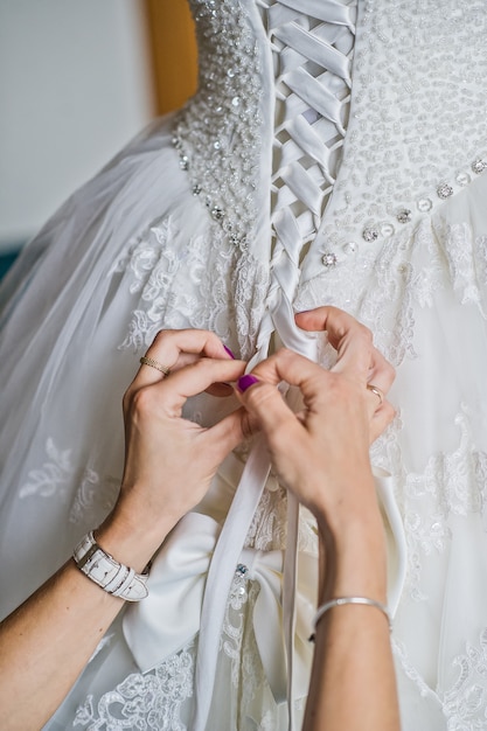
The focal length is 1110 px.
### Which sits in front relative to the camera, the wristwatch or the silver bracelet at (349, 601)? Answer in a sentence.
Comparing how far the wristwatch and the silver bracelet at (349, 601) are from the camera, the nearer is the silver bracelet.

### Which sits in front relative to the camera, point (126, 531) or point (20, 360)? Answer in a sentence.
Comparing how far point (126, 531) and point (20, 360) are from the camera, the nearer is point (126, 531).

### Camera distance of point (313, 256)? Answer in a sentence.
The distance from the camera to point (313, 256) is 101.1 cm.

